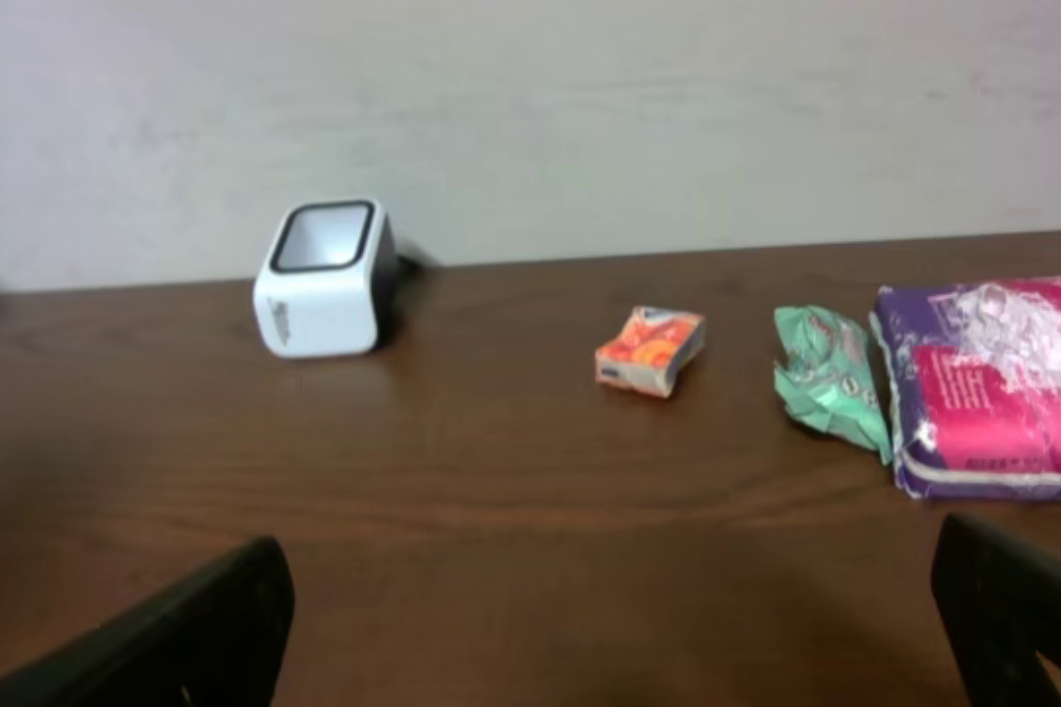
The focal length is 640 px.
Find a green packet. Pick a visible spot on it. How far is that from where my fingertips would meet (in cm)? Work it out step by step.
Where the fingertips would meet: pixel (595, 585), depth ~ 9.5 cm
Green packet: pixel (824, 383), depth ~ 35.3 cm
Ahead = object depth - fingertip depth = 35.3 - 9.5 = 25.8 cm
Right of the fingertips ~ 12.6 cm
Down from the fingertips ~ -1.7 cm
Distance = sqrt(ahead**2 + right**2 + down**2) = sqrt(25.8**2 + 12.6**2 + (-1.7)**2) = 28.8 cm
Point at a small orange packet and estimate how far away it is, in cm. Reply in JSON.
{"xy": [639, 360], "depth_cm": 40.0}
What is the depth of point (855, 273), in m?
0.555
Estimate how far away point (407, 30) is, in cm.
52.5
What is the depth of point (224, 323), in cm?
55.9
